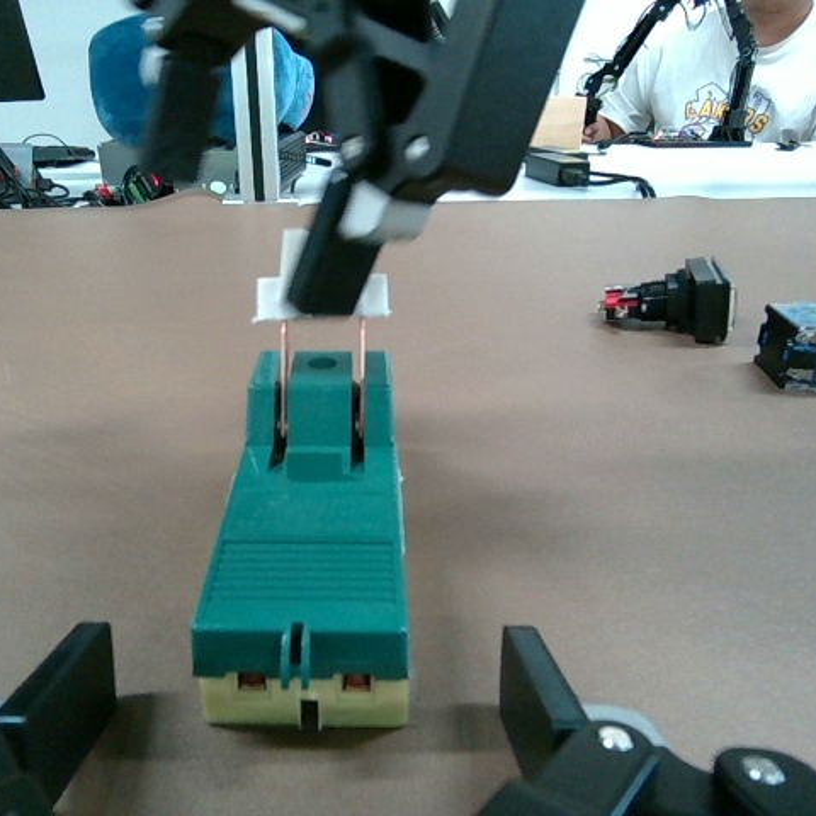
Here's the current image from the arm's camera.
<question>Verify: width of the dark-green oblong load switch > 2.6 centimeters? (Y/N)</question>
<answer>Y.</answer>
